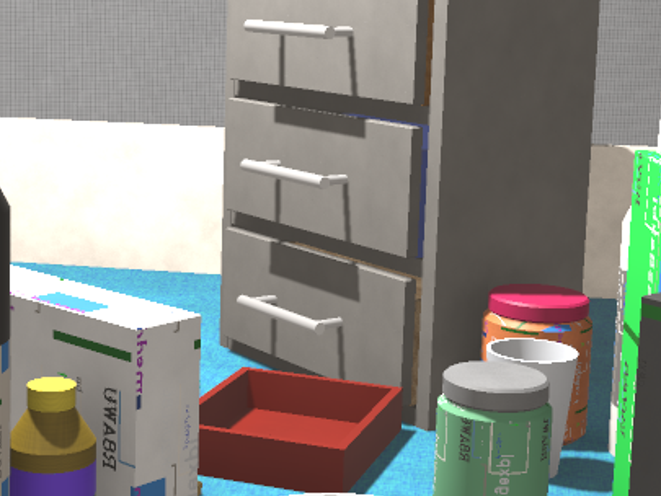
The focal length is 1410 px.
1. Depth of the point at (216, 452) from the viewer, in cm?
105 cm
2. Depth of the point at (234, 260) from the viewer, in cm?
136 cm
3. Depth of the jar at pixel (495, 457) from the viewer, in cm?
89 cm
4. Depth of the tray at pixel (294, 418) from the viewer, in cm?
119 cm
